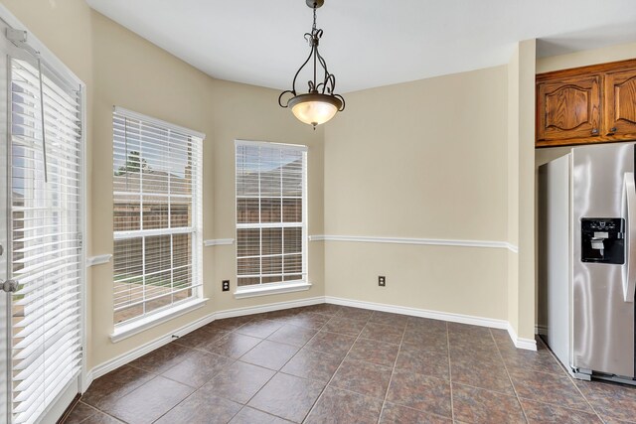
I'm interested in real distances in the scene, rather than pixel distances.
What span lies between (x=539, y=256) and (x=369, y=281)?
1777 mm

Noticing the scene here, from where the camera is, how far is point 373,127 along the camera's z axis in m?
3.52

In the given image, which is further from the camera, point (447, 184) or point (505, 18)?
point (447, 184)

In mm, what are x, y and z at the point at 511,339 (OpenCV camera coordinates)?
(1860, 1224, 2738)

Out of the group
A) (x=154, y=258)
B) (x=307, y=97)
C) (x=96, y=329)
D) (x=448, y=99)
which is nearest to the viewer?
(x=307, y=97)

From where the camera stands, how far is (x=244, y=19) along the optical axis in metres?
2.23

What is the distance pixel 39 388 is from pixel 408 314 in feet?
10.4

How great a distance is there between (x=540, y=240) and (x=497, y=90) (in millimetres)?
1592

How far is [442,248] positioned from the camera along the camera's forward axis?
323 cm

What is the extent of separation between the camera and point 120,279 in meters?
2.37

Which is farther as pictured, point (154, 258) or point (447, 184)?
point (447, 184)

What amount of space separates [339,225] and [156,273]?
213cm

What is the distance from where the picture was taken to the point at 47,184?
65.8 inches

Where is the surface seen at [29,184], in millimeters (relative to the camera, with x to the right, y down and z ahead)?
(-1537, -148, 1516)

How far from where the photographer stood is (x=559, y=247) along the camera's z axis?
91.7 inches

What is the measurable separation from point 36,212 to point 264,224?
2.13 metres

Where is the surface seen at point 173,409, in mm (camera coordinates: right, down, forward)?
(-914, 1251, 1800)

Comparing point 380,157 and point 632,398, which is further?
point 380,157

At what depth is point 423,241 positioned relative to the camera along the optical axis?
3.30 m

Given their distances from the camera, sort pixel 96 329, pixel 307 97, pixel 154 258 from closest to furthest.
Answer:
pixel 307 97
pixel 96 329
pixel 154 258

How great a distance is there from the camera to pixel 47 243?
5.39 feet

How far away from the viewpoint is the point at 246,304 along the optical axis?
343 cm

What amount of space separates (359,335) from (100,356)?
2.19m
